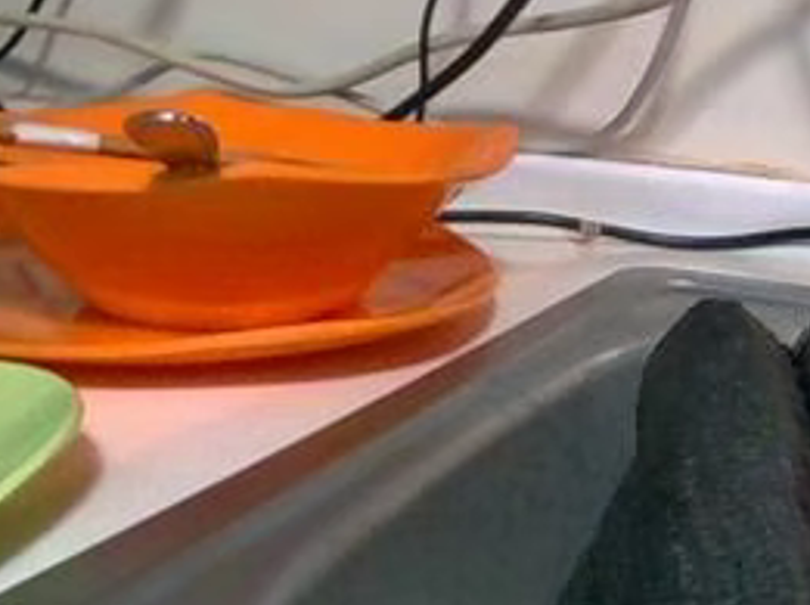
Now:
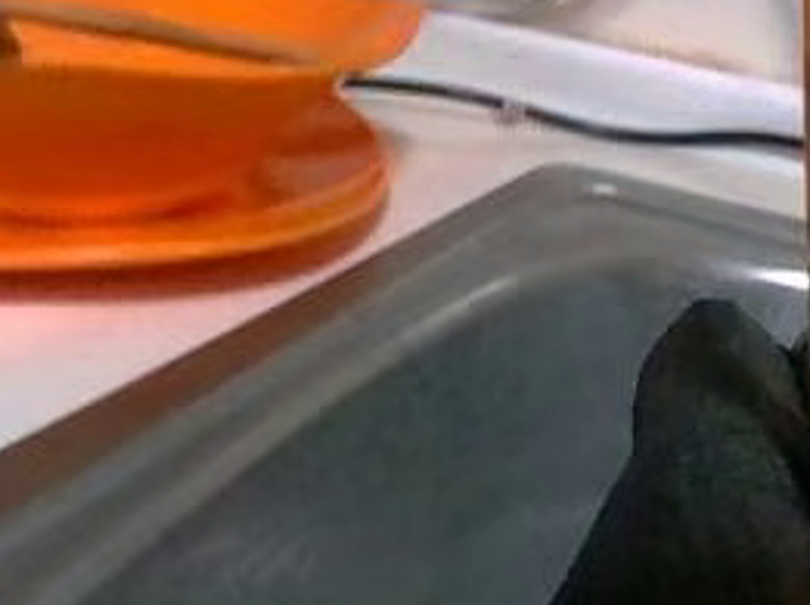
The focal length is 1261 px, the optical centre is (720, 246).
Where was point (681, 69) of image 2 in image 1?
[737, 181]
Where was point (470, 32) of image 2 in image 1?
[546, 167]
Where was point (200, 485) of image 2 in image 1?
[391, 499]
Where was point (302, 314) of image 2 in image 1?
[448, 378]
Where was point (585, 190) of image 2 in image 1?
[664, 285]
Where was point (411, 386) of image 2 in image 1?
[541, 439]
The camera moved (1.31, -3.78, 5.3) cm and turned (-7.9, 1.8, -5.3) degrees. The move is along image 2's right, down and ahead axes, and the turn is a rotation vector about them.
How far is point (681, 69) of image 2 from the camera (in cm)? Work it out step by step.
In image 1: (737, 181)
Lens distortion: small
Corrected for the turn = (737, 181) rotated by (7.9, -1.8, 5.3) degrees = (711, 5)
Parallax in y = 5 - 69 = -64 px
Pixels from centre = 5 - 246 = -241 px
Depth = (focal length * move down - pixels from centre * move ahead) / parallax = (1261 * (-3.78) - (-241) * 5.3) / (-64) = (-4766.58 - (-1277.3)) / (-64) = -3489.28 / (-64) = 54.5 cm
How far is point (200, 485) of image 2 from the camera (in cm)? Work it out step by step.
In image 1: (391, 499)
Lens distortion: small
Corrected for the turn = (391, 499) rotated by (7.9, -1.8, 5.3) degrees = (340, 291)
Parallax in y = 291 - 485 = -194 px
Pixels from centre = 291 - 246 = 45 px
Depth = (focal length * move down - pixels from centre * move ahead) / parallax = (1261 * (-3.78) - 45 * 5.3) / (-194) = (-4766.58 - 238.5) / (-194) = -5005.08 / (-194) = 25.8 cm
